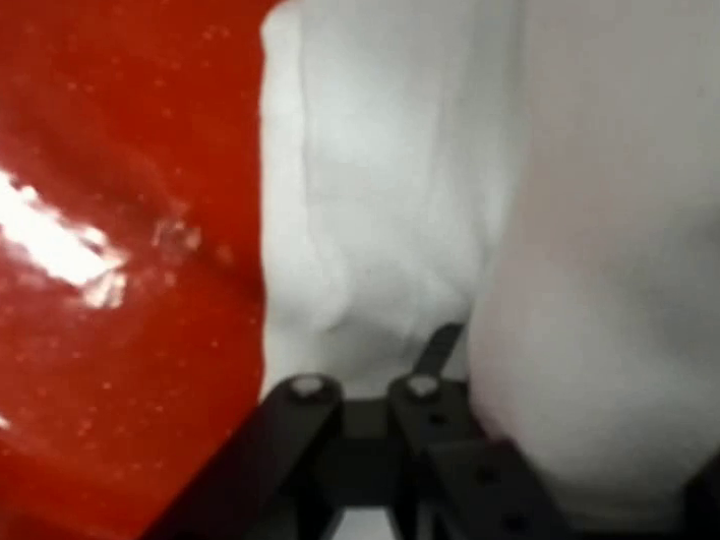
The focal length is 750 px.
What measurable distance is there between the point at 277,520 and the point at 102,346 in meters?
0.076

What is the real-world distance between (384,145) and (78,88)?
62mm

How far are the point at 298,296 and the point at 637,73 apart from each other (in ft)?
0.269

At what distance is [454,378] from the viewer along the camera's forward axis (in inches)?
5.48

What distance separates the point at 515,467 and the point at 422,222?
60 millimetres

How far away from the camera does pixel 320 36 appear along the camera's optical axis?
145mm

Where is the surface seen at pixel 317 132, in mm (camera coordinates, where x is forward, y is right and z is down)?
(148, -8, -27)

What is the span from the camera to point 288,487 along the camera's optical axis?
0.105 metres

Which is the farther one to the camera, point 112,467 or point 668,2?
point 112,467

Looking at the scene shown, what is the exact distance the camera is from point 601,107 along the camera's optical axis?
0.340 feet

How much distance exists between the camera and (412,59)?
0.141 metres

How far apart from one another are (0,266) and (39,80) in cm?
3.8

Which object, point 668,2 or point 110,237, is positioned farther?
point 110,237

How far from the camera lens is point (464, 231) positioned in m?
0.143

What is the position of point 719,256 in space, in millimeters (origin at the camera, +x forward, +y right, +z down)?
(92, 45, -2)

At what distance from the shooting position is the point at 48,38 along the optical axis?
0.147 m

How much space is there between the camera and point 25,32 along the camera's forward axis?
0.480 feet

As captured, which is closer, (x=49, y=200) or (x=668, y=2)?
(x=668, y=2)

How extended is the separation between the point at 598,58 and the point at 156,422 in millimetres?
119

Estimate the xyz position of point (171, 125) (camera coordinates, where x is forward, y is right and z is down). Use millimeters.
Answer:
(154, -38, -30)

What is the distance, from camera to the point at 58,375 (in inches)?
6.34
